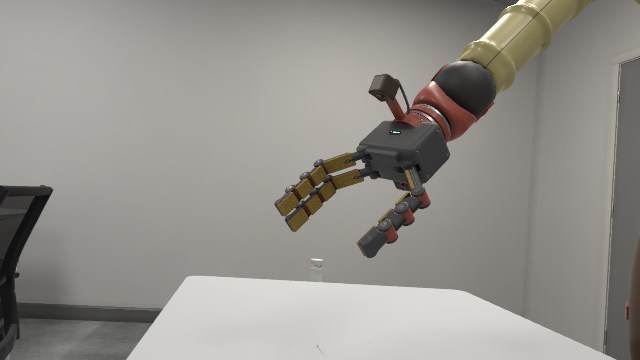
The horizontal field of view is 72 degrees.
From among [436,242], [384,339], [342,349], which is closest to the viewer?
[342,349]

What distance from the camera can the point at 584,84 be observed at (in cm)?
313.1

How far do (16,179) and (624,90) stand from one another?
13.227ft

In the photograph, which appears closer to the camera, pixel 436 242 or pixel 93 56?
pixel 93 56

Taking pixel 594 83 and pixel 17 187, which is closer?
pixel 17 187

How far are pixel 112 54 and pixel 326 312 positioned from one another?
9.548 feet

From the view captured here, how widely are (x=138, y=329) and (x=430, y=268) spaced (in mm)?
2152

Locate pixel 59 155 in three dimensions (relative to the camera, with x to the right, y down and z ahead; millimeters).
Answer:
(-1791, -168, 3018)

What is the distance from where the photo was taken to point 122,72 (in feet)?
10.18

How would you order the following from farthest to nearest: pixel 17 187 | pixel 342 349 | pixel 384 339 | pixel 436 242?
pixel 436 242 → pixel 17 187 → pixel 384 339 → pixel 342 349

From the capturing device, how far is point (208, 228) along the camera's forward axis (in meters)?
3.17

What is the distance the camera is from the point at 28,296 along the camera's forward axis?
116.53 inches

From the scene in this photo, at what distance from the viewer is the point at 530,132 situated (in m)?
3.60

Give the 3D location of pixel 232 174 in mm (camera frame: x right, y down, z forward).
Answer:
(-639, -40, 3204)

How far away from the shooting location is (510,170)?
3.56 m

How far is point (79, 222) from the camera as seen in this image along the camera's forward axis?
119.12 inches

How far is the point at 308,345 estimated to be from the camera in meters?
0.66

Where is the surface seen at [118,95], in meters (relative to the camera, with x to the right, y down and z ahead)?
(-1.420, -0.595, 3.092)

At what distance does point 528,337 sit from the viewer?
2.645ft

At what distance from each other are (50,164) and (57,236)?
0.49 meters

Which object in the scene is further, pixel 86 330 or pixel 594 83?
pixel 594 83

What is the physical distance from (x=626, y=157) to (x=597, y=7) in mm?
1125

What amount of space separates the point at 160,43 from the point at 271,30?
2.641 feet
